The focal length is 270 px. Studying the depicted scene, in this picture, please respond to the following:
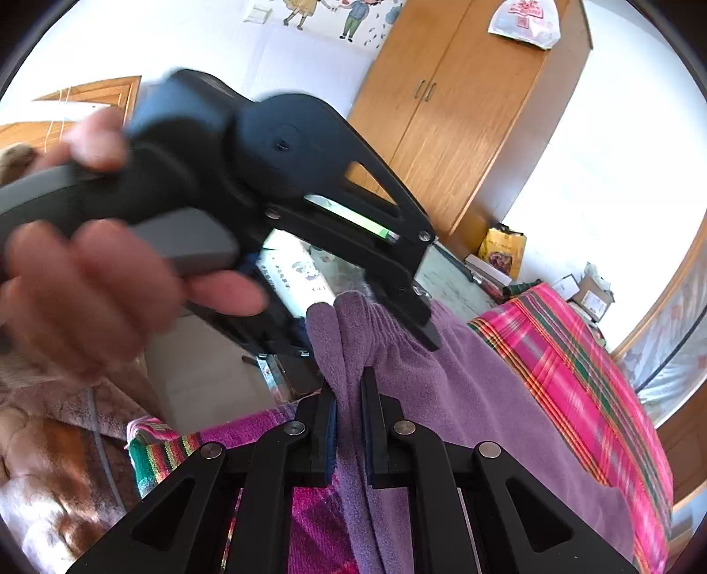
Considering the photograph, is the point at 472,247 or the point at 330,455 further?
the point at 472,247

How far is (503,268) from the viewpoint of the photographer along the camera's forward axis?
120.4 cm

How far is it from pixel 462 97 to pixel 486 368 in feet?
3.495

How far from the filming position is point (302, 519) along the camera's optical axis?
0.093 m

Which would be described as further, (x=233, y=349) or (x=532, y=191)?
(x=532, y=191)

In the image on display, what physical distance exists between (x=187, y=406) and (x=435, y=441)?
34.70 inches

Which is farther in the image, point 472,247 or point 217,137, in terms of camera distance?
point 472,247

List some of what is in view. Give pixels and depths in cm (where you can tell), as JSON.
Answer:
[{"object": "brown blanket", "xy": [58, 442]}, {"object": "pink plaid cloth", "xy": [575, 353], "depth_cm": 32.3}, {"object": "purple fleece garment", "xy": [464, 389], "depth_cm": 15.0}, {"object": "wooden wardrobe", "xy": [464, 111], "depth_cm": 77.5}]

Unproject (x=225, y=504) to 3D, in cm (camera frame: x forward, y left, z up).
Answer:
(5.1, 3.3, -5.2)

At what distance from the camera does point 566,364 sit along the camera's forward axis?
0.926ft

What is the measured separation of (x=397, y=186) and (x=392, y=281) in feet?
0.142

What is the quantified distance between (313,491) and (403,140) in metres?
1.215

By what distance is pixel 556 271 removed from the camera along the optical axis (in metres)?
1.111

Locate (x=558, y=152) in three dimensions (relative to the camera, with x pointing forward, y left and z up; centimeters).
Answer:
(93.6, -104.8, 77.3)

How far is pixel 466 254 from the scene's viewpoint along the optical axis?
1265 mm

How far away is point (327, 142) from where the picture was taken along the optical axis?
81 millimetres

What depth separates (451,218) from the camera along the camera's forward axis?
0.958 m

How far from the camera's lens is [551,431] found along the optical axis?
151 mm
